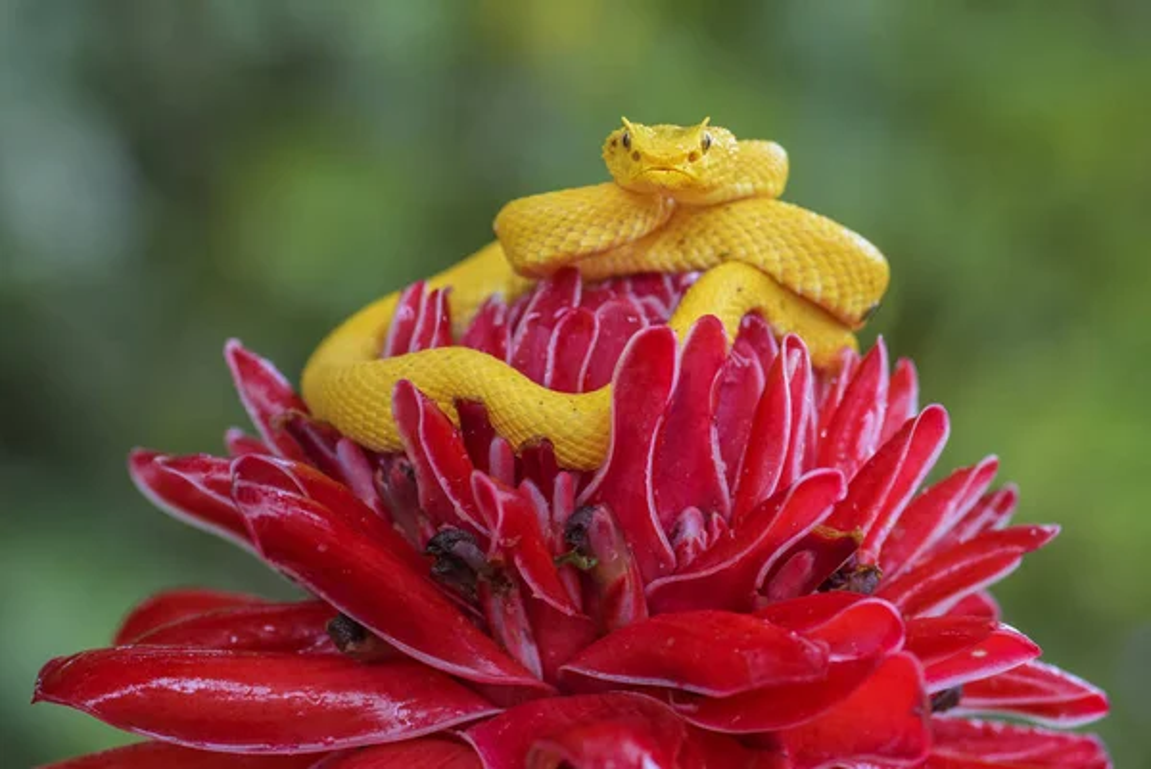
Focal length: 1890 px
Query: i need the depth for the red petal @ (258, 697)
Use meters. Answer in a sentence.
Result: The red petal @ (258, 697) has a depth from the camera of 0.292 m.
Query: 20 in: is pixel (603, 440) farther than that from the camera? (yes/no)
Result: No
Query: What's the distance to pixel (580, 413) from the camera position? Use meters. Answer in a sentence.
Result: From where the picture was taken, pixel (580, 413) is about 0.310 m away.
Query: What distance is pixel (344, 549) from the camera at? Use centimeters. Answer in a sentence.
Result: The depth of pixel (344, 549) is 29.7 cm.
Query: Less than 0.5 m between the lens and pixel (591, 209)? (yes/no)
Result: Yes
